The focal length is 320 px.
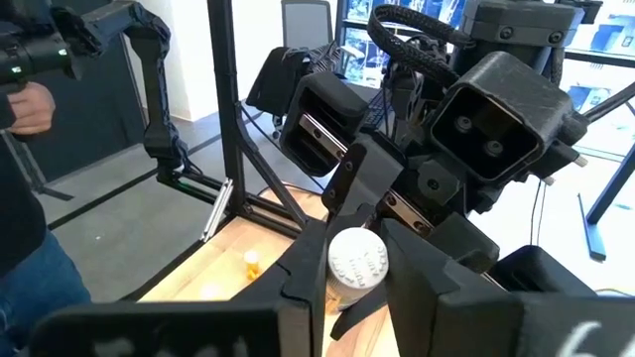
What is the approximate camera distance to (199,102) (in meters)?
2.929

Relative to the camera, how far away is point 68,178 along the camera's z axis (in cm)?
212.4

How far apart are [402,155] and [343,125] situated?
43 mm

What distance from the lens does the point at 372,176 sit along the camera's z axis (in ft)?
0.561

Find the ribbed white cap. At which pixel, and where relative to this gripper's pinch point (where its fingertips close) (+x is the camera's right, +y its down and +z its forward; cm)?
(358, 260), offset (-0.1, 0.4, -2.2)

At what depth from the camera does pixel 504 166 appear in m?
0.160

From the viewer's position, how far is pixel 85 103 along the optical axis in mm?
2065

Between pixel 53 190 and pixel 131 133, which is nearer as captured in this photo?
pixel 53 190

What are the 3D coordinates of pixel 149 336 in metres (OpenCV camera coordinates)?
(-0.020, 0.018, 0.035)

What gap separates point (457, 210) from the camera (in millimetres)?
167

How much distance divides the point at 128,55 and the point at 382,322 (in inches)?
97.61

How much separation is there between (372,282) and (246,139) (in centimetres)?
62.3

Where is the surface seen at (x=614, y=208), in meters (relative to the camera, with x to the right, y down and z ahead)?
(2.166, 0.229, 2.367)

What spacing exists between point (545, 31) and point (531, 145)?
8.5 cm

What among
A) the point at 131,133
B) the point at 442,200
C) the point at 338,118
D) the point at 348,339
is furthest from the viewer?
the point at 131,133

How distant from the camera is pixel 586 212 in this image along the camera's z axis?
229.4cm

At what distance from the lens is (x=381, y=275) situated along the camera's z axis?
8.9cm

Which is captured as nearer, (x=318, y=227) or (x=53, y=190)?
(x=318, y=227)
